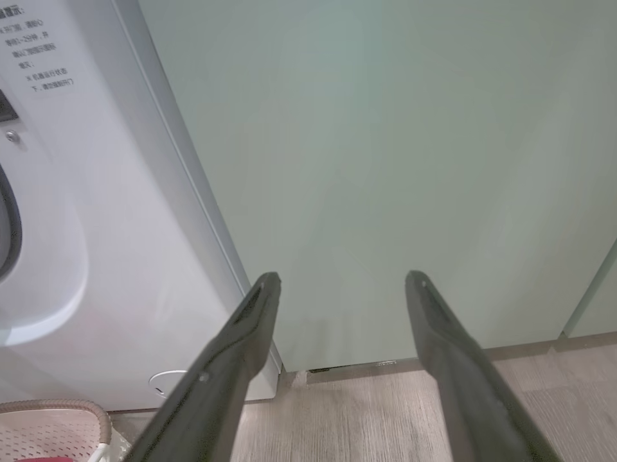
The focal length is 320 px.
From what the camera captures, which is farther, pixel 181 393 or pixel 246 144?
pixel 246 144

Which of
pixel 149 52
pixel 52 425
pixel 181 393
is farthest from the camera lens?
pixel 52 425

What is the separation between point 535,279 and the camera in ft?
1.146

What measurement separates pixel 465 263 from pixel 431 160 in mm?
138

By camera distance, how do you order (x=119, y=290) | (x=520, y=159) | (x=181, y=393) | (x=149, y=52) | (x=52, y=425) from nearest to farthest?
(x=181, y=393) → (x=149, y=52) → (x=520, y=159) → (x=119, y=290) → (x=52, y=425)

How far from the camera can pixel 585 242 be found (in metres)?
0.316

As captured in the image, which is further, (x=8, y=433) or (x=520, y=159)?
(x=8, y=433)

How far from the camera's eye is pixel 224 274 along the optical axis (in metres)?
0.343

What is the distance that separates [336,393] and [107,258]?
0.401 meters

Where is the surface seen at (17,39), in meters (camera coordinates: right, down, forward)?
(-0.177, -0.117, 0.207)

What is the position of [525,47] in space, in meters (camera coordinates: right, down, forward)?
(0.153, -0.131, 0.213)

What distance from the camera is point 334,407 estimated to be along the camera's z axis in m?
0.496

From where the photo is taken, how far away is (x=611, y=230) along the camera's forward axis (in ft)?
1.000

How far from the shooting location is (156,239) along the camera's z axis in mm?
299

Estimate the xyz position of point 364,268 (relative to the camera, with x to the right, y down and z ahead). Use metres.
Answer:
(0.061, 0.041, 0.336)

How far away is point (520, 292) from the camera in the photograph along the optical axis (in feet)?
1.185

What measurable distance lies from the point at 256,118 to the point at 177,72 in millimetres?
58

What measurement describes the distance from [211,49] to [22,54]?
0.116m

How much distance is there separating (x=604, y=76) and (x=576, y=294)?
27.8 cm

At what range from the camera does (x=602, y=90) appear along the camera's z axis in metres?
0.225

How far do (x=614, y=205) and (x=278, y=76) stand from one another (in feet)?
1.138

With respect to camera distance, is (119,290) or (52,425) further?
(52,425)

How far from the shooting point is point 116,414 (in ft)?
1.763
